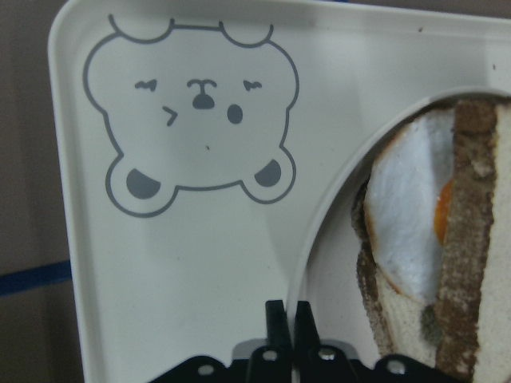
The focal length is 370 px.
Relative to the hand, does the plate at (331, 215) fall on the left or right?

I'm going with right.

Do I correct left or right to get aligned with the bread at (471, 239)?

Pretty sure it's right.

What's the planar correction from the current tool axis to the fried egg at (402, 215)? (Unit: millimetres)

In the tool frame, pointing the fingers straight at the fried egg at (402, 215) calls for a shift of 54 mm right and 46 mm up.

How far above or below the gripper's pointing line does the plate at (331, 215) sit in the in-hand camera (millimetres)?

Moving 44 mm up aligns it.

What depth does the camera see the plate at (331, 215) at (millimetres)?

I'd estimate 184 mm.

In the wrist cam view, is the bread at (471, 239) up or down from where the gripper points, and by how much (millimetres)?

Just 38 mm up.

